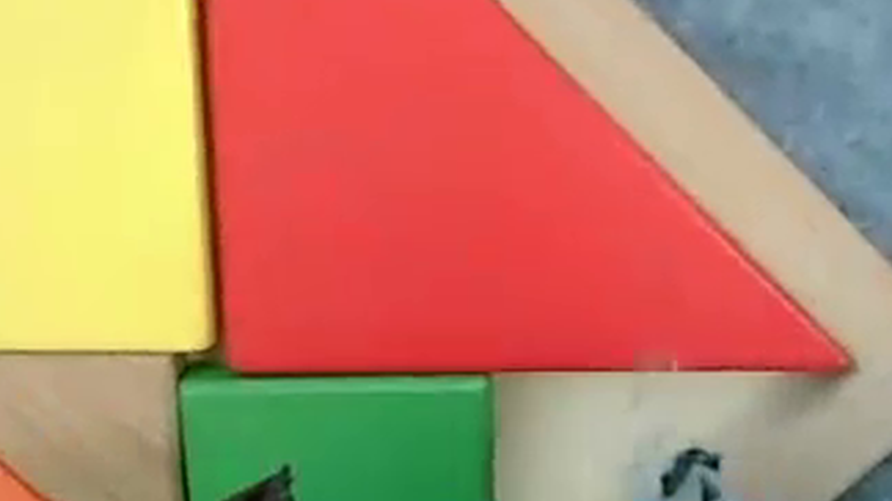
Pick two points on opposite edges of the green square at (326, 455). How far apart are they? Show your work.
True size ≈ 3.5 cm
Opposite edges: (183, 451), (491, 461)
Size in pixels = √((491 − 183)² + (461 − 451)²) = 308 px
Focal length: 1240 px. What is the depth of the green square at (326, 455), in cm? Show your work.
Depth = focal length × true size / size in pixels = 1240 × 3.5 / 308 = 14.1 cm
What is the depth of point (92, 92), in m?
0.133
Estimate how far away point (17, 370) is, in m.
0.143
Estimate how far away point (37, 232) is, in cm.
13.8
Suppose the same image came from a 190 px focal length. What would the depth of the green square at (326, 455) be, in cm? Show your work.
Depth = focal length × true size / size in pixels = 190 × 3.5 / 308 = 2.2 cm
